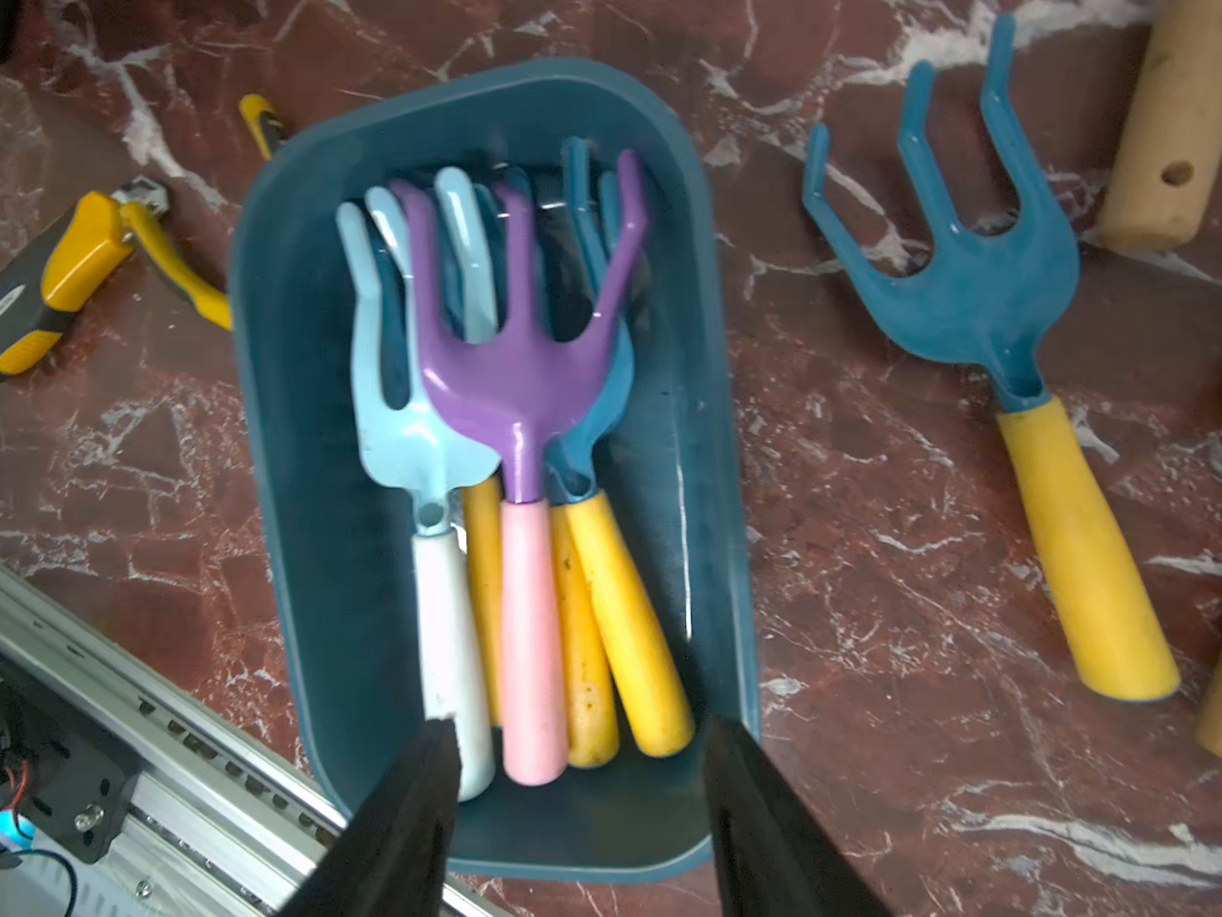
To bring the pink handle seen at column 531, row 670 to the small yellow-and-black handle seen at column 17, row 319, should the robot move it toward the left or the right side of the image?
left
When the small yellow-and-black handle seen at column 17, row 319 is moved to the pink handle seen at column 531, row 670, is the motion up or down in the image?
down
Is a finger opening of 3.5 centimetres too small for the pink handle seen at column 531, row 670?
no
